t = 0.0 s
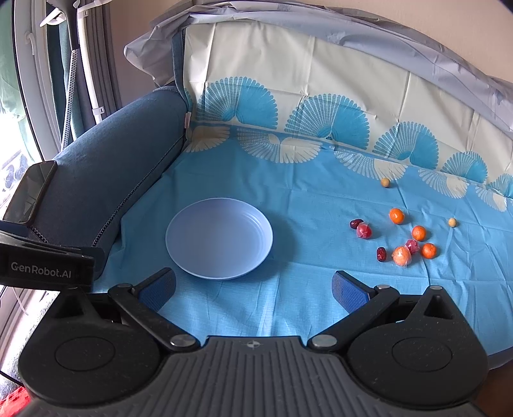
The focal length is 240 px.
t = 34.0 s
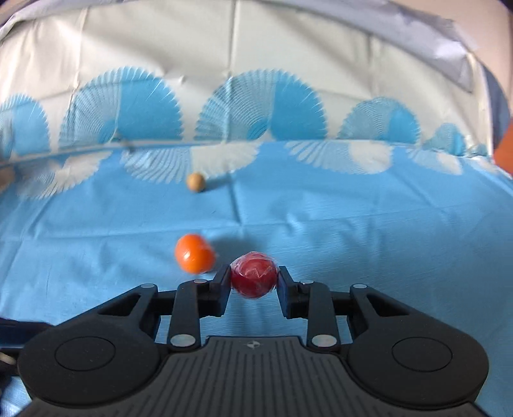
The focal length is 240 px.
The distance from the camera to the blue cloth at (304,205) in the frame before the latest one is 21.4in.
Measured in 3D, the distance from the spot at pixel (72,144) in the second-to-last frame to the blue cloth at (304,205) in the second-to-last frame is 22.0in.
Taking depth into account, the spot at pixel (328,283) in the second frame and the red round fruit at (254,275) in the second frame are 4.2in apart.
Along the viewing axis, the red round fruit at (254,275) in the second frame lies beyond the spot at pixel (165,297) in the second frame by 1.5in.
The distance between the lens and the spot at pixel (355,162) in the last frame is 16.4in.
